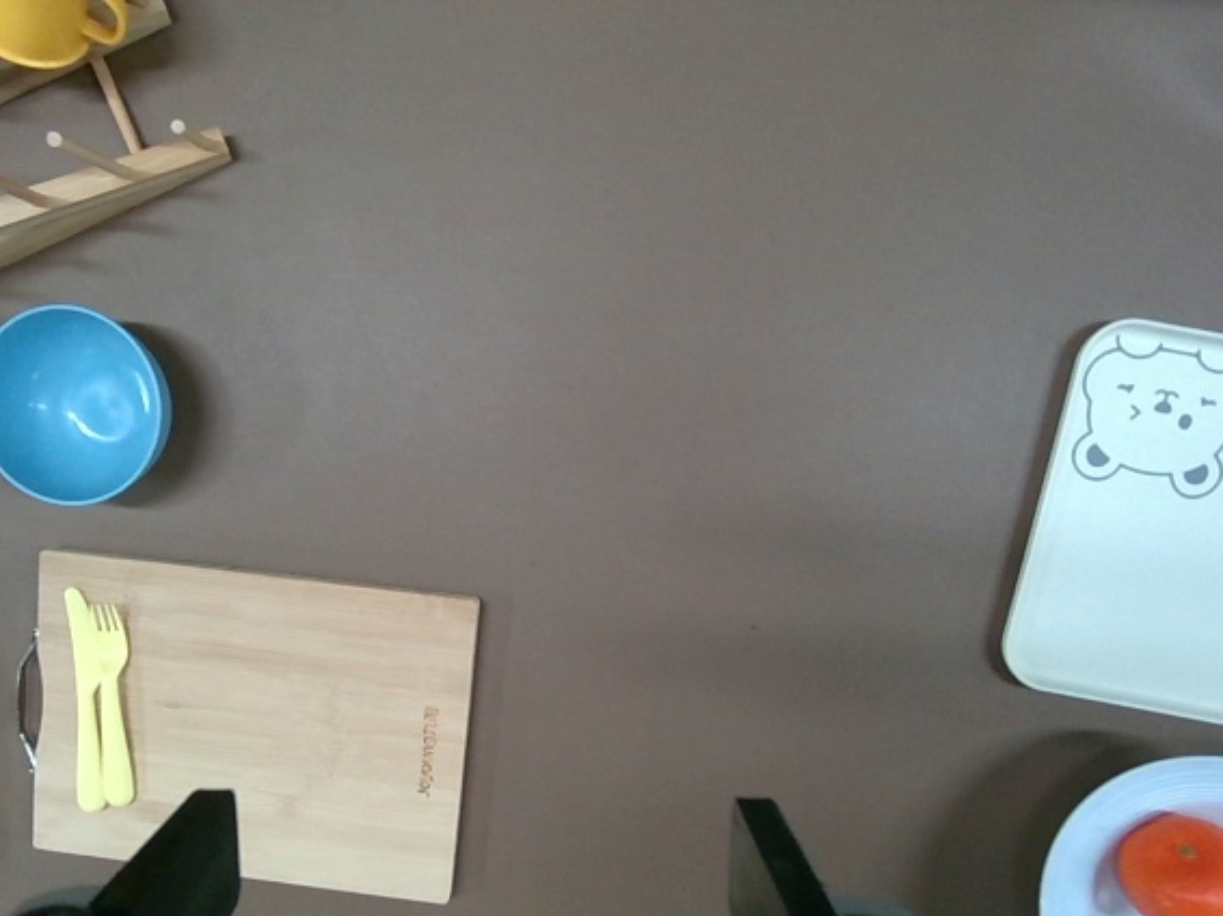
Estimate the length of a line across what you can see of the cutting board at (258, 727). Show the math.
Actual span: about 32.3 cm
Opposite edges: (45, 703), (463, 751)
Span in pixels = sqrt((463 - 45)^2 + (751 - 703)^2) = 421 px
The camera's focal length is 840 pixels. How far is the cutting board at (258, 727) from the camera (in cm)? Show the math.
Distance = focal length * actual span / span in pixels = 840 * 32.3 / 421 = 64.4 cm
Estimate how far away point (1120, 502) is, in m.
0.587
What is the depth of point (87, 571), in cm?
62.2
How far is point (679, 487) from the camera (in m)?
0.605
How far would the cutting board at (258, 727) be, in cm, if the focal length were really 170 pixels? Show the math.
Distance = focal length * actual span / span in pixels = 170 * 32.3 / 421 = 13.0 cm
